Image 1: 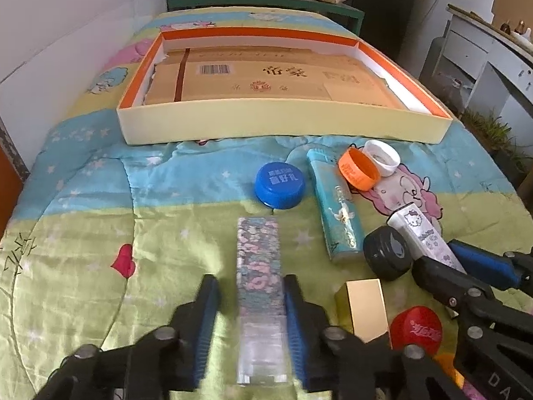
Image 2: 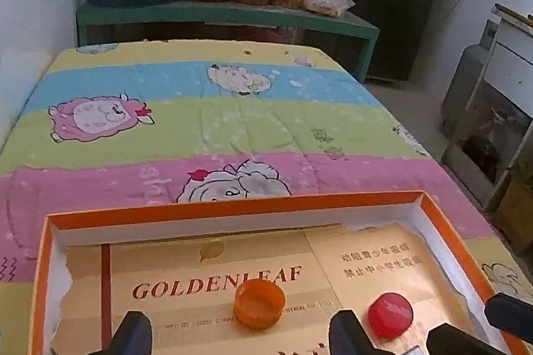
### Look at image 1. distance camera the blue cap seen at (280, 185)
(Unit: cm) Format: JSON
{"result_cm": 15.2}

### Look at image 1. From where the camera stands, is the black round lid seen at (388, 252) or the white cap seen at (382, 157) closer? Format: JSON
{"result": "black round lid"}

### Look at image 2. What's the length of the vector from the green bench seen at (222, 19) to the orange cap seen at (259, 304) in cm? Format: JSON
{"result_cm": 80.2}

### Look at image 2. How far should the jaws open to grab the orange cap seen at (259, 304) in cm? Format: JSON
{"result_cm": 3.0}

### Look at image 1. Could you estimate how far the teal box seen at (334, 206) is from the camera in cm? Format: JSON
{"result_cm": 14.7}

